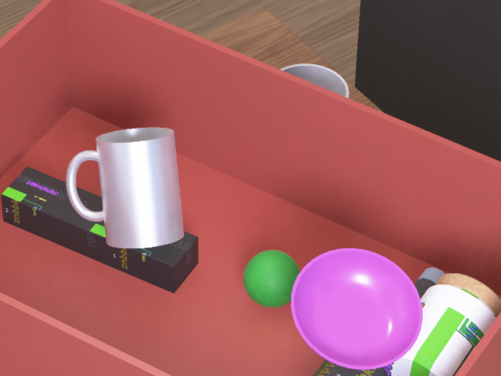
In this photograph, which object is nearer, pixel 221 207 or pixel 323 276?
pixel 323 276

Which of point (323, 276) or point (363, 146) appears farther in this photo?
point (363, 146)

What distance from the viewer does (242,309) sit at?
2.180 meters

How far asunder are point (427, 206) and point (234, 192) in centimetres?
22.6

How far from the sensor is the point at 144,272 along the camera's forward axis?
7.201 feet

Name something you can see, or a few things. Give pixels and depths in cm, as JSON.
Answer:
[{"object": "ball", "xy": [271, 278], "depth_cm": 214.3}, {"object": "box", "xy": [65, 227], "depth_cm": 221.4}]

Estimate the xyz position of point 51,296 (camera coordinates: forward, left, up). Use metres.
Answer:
(2.188, 0.198, -0.108)

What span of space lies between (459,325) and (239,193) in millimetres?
383

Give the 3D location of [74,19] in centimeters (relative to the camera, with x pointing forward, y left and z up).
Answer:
(229.8, 18.3, 17.5)

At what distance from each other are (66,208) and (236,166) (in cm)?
19.4

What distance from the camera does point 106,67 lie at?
2317mm

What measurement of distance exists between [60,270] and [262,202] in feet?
0.745

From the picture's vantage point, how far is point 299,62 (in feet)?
8.046

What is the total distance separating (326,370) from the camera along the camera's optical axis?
6.663ft

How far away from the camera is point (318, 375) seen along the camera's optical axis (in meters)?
2.031

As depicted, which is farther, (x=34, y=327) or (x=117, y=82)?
(x=117, y=82)

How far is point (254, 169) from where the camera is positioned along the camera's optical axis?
228.7cm

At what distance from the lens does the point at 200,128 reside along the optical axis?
90.30 inches
